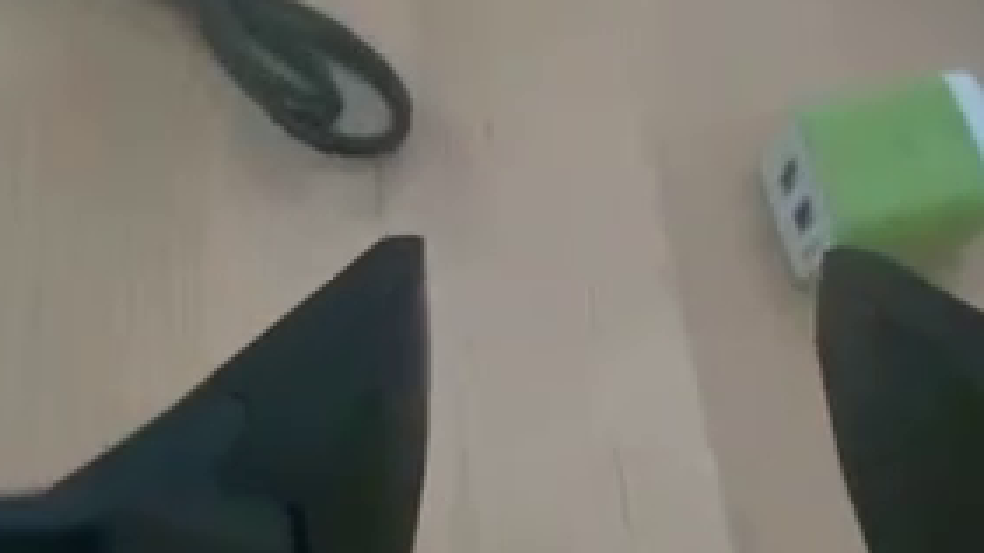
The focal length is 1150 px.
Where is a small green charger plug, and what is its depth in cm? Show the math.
Location: (894, 166)
Edge pixels: (893, 89), (934, 252)
Size in the image = sqrt((934 - 893)^2 + (252 - 89)^2) = 168 px
Physical size: about 3.2 cm
Depth = focal length * physical size / size in the image = 1150 * 3.2 / 168 = 21.9 cm
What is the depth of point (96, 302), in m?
0.221
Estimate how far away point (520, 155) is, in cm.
24.4
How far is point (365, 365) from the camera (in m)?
0.078
